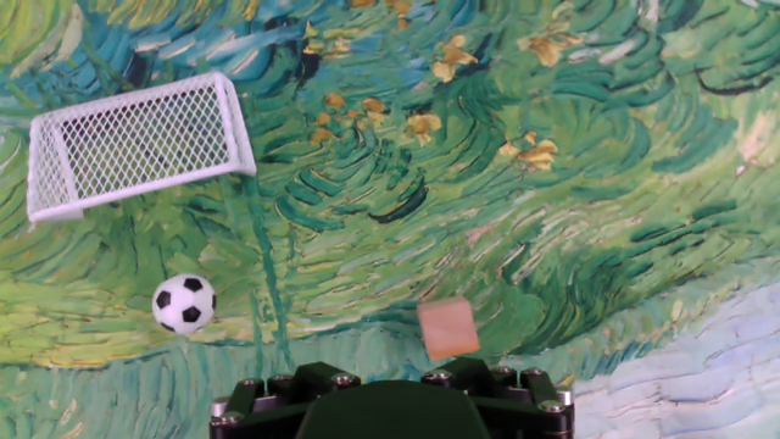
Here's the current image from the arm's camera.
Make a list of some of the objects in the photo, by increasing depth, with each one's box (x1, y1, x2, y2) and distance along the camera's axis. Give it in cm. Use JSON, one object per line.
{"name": "black and white soccer ball", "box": [152, 273, 216, 334], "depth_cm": 31.7}
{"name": "orange cube", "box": [417, 296, 480, 361], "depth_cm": 33.1}
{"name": "white toy soccer goal", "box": [27, 73, 256, 223], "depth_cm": 34.3}

